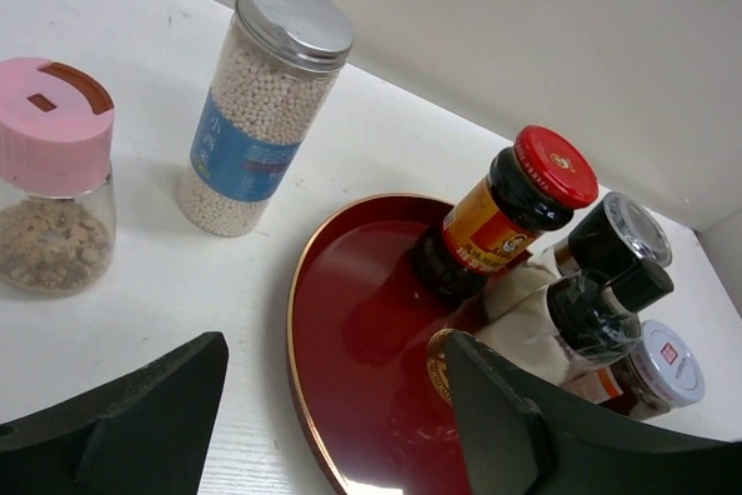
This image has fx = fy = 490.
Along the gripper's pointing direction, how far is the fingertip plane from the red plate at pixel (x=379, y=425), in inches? 1.9 inches forward.
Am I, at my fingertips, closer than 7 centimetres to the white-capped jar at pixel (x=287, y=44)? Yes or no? No.
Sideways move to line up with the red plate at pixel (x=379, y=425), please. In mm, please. Should be 24 millimetres right.
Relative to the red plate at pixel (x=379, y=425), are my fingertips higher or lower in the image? The fingertips are higher in the image.
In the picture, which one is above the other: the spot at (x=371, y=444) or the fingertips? The fingertips appear above the spot at (x=371, y=444) in the picture.
